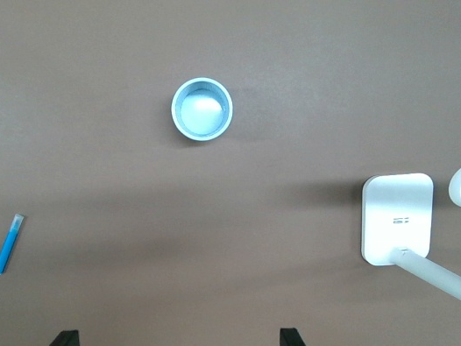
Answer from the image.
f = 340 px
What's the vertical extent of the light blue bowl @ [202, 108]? 7.3 cm
